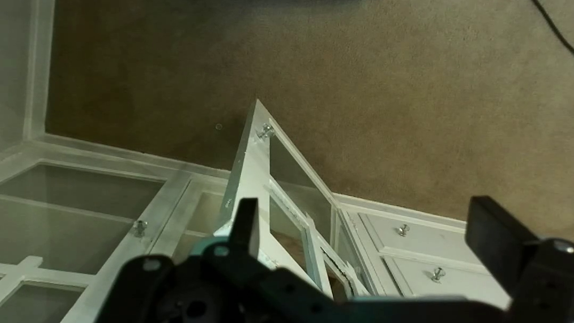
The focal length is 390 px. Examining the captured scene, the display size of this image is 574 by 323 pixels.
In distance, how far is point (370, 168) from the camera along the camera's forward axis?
1.298m

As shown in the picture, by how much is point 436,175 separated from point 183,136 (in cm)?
84.4

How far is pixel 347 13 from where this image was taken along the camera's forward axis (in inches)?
44.71

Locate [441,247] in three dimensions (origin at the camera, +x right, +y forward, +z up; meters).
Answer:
(0.448, 1.132, -0.251)

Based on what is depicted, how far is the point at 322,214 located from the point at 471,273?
426 mm

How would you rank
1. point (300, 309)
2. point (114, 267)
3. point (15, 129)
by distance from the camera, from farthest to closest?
point (15, 129) → point (114, 267) → point (300, 309)

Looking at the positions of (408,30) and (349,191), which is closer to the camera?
(408,30)

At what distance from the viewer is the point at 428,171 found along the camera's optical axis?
1.304 meters

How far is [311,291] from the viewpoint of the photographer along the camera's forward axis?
3.58 inches

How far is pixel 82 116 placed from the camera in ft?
4.043

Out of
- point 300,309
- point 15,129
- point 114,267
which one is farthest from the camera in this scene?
point 15,129

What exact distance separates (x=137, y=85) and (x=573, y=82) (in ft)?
4.422

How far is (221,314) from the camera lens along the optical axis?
11.7 cm

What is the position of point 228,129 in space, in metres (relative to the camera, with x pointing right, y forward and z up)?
(-0.186, 1.249, 0.102)

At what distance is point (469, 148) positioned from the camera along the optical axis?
1279 mm

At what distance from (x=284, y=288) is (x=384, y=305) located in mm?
25

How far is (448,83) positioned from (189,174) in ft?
2.828

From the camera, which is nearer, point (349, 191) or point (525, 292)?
point (525, 292)

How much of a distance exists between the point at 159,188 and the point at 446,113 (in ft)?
3.020

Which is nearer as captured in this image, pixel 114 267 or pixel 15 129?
pixel 114 267

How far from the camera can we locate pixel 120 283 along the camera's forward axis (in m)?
0.101

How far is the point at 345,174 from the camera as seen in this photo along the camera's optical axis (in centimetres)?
130.3

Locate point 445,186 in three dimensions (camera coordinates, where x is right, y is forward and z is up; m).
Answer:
(0.539, 1.323, -0.084)
